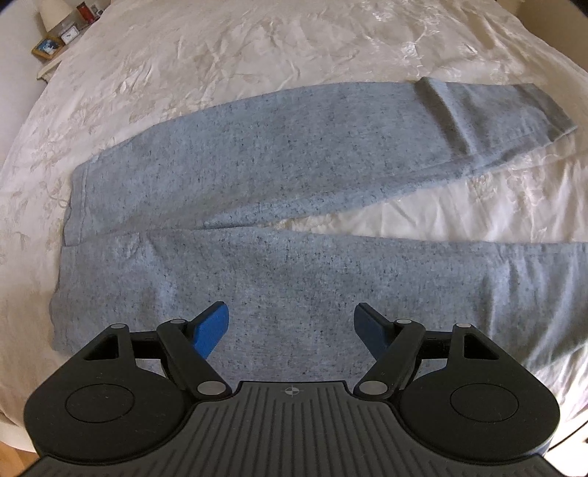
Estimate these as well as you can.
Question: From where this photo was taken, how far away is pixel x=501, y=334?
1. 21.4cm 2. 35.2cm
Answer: 1.

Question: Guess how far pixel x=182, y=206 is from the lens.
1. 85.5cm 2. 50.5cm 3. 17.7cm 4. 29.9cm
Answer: 4.

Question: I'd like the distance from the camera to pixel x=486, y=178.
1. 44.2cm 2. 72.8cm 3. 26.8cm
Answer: 3.

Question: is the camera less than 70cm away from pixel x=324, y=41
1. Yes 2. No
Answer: 1.

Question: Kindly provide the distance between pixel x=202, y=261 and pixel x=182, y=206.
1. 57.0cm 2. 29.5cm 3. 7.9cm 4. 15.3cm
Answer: 3.

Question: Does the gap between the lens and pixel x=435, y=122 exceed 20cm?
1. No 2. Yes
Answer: 2.

